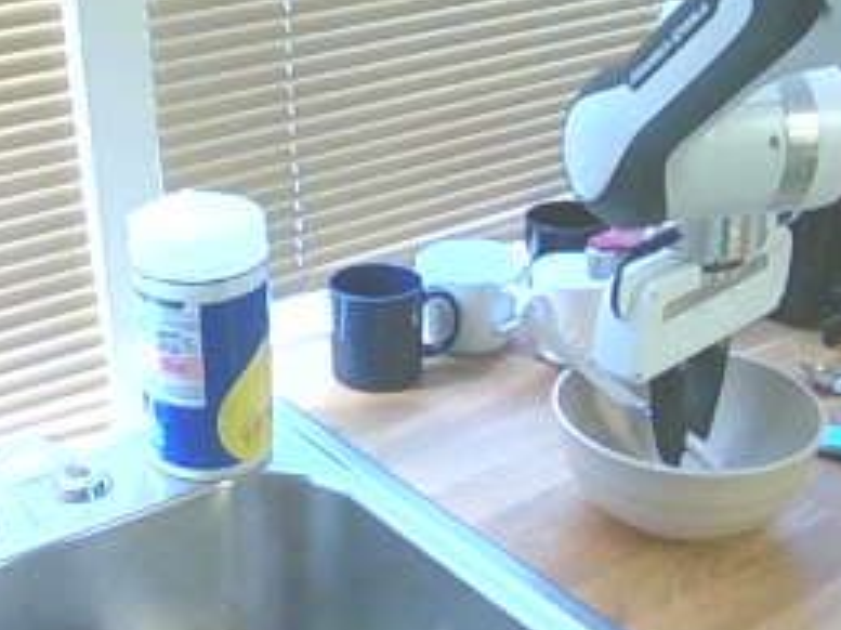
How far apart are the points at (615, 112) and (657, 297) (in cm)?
17.3
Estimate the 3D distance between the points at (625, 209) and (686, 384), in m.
0.23
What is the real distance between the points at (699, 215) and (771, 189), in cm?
4.2
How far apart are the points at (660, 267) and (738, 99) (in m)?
0.23
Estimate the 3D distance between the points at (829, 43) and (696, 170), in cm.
14.9
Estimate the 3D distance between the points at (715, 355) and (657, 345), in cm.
9.8
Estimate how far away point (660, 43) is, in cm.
68.8
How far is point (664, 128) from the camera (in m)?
0.69
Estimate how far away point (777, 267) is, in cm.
95.7
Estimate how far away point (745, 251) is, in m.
0.87
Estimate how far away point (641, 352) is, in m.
0.86
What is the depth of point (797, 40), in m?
0.60
